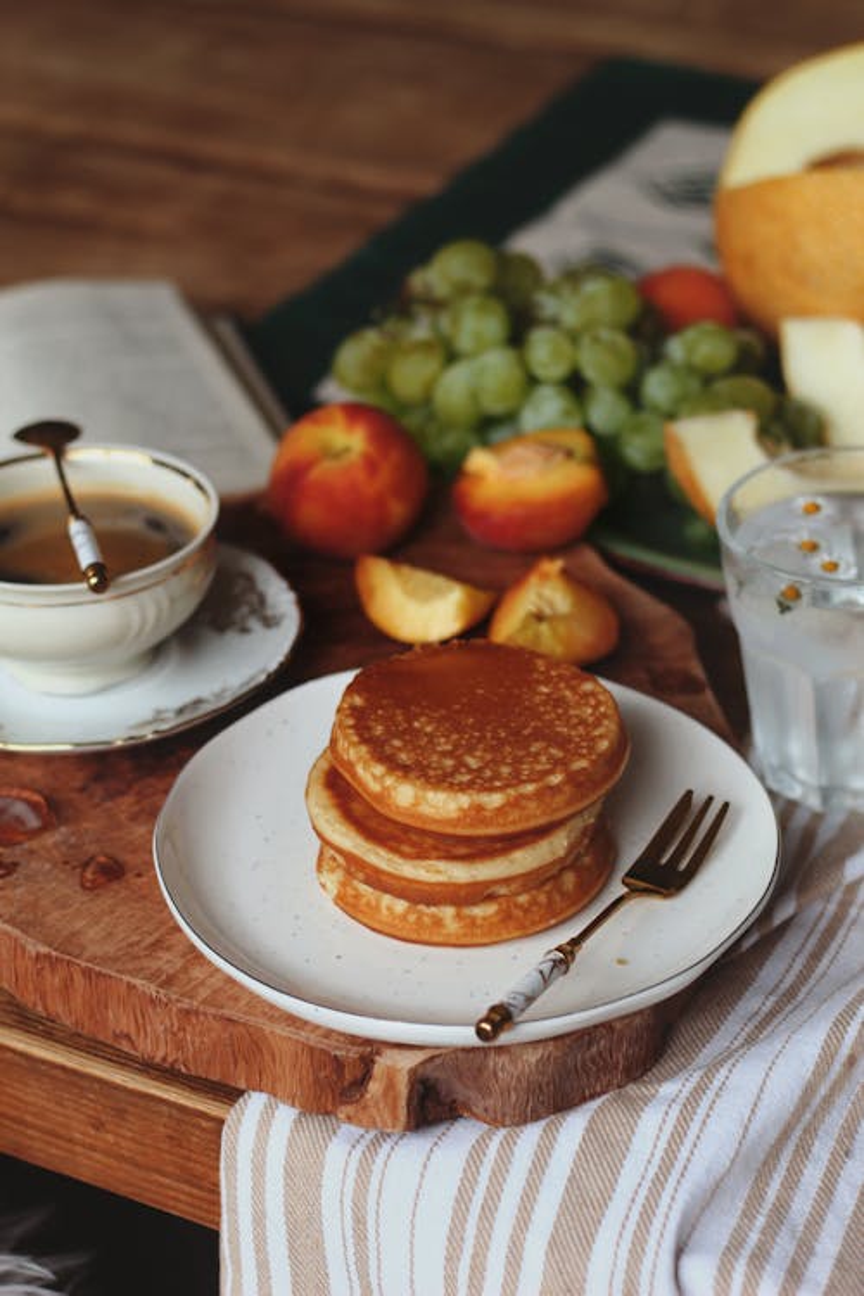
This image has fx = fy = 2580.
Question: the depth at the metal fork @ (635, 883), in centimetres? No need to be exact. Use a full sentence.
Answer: Seen from the camera, the metal fork @ (635, 883) lies at a depth of 84 centimetres.

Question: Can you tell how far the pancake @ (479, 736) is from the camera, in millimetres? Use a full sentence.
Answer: The range from the camera to the pancake @ (479, 736) is 835 millimetres.

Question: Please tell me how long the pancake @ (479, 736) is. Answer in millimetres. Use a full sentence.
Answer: The overall length of the pancake @ (479, 736) works out to 95 millimetres.

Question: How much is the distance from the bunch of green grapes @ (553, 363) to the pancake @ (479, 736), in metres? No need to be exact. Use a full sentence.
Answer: The bunch of green grapes @ (553, 363) and the pancake @ (479, 736) are 0.30 metres apart.

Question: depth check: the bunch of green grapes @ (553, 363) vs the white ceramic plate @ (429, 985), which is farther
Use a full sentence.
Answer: Checking the bunch of green grapes @ (553, 363) against the white ceramic plate @ (429, 985), the farther from the camera turns out to be the bunch of green grapes.

